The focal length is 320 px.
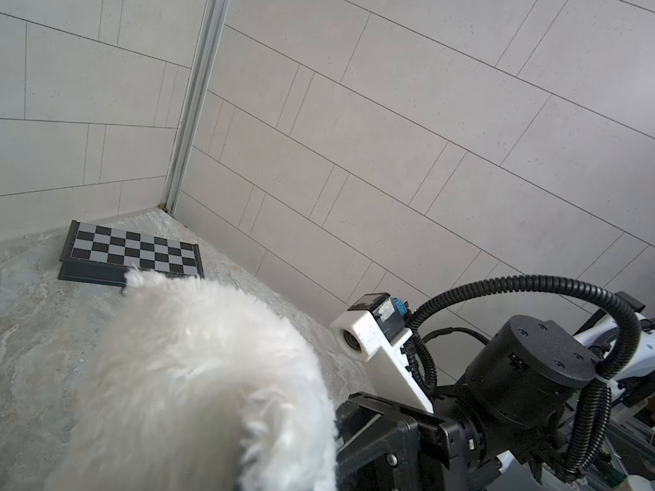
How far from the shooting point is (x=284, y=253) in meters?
0.814

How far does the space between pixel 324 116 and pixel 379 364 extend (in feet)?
1.894

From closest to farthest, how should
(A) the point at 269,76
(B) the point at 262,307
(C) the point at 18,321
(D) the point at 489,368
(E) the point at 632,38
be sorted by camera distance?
(B) the point at 262,307 → (D) the point at 489,368 → (C) the point at 18,321 → (E) the point at 632,38 → (A) the point at 269,76

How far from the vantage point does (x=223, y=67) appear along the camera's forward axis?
29.02 inches

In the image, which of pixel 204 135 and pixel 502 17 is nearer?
pixel 502 17

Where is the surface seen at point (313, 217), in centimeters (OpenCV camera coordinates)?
(-4.3, -5.9, 77.2)

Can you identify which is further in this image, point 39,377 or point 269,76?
point 269,76

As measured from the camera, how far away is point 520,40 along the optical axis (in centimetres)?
61.4

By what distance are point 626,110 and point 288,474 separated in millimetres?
748

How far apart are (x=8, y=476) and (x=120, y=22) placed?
0.639 meters

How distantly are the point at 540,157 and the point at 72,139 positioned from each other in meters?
0.838

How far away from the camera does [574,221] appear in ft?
2.159

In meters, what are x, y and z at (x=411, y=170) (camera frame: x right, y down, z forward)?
(0.158, -0.138, 0.700)

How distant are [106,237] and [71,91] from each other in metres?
0.241

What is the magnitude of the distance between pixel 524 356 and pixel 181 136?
0.812 metres

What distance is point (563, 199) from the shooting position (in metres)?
0.654

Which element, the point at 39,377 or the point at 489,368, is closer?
the point at 489,368

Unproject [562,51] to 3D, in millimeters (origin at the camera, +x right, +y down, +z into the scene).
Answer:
(360, -284, 607)

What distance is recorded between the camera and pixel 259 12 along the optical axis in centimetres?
69.4

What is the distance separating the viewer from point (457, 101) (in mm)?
654

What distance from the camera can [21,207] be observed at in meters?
0.495

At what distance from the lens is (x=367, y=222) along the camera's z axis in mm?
744

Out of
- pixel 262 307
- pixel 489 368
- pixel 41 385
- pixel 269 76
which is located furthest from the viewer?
pixel 269 76
